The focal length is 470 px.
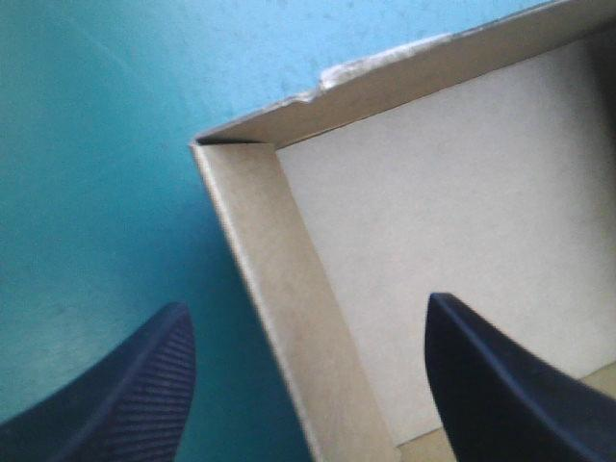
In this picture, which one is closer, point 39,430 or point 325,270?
point 39,430

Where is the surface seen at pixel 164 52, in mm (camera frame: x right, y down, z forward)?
(-73, -81, 250)

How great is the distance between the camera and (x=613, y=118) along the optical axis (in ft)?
0.872

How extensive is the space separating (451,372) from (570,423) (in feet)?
0.119

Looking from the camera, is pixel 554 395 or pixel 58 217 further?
pixel 58 217

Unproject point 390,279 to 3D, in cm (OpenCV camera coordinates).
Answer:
(4.6, 3.9, 25.5)

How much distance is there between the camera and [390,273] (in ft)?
0.836

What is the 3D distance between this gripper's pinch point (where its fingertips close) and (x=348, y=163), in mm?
145

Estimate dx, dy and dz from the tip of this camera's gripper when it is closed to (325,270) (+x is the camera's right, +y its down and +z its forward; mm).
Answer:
(10, 2, 131)

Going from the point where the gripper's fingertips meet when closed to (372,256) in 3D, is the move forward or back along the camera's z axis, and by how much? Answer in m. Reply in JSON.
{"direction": "forward", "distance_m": 0.134}

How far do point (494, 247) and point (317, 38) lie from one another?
0.148m

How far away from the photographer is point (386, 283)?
25.5 cm

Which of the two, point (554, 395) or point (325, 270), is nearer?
point (554, 395)

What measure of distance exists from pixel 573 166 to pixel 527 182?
0.027 m

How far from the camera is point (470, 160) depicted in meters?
0.258

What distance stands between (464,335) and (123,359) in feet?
0.213

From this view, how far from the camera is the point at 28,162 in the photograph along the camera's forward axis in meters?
0.245

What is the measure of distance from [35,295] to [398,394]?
0.196 meters

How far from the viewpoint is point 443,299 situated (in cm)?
11.1

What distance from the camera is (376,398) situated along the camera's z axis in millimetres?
254

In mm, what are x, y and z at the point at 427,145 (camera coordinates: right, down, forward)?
(67, -33, 257)

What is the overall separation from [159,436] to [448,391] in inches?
2.38

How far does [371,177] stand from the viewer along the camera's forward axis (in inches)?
9.99

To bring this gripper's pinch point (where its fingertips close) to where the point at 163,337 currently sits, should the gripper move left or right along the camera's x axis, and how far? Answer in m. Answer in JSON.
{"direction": "left", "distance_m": 0.030}

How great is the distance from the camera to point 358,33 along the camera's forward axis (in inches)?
10.10
